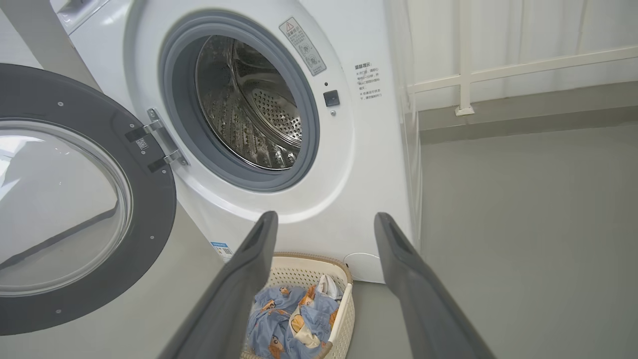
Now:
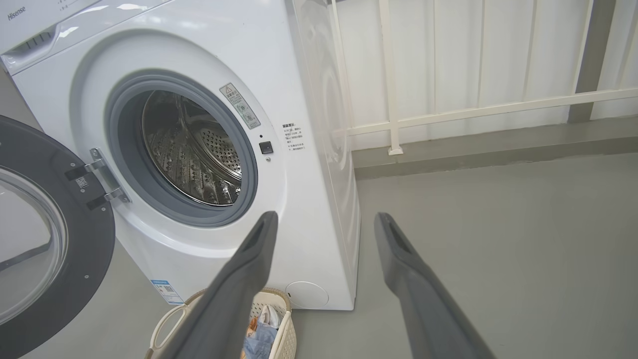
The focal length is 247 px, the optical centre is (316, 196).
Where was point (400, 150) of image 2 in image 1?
[471, 110]
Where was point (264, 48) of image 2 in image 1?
out of view
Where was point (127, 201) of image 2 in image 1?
[186, 164]
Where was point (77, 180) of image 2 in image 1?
[137, 142]
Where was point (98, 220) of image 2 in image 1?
[159, 182]
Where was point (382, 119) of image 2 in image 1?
[450, 72]
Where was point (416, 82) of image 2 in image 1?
[498, 23]
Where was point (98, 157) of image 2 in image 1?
[156, 118]
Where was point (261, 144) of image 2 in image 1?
[326, 95]
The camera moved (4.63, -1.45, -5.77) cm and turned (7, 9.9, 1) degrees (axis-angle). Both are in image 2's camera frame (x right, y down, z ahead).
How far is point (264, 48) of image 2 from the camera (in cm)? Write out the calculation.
Match in image 1: out of view, so can't triangulate
Depth ~ 35.5 cm
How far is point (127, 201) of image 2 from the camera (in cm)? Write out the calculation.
Match in image 1: (186, 164)
Lens distortion: small
Without the rotation = (186, 164) rotated by (-7, -9.9, -1) degrees = (126, 195)
Shift in y = 195 - 201 = -6 px, too small to triangulate
Depth ~ 60.0 cm
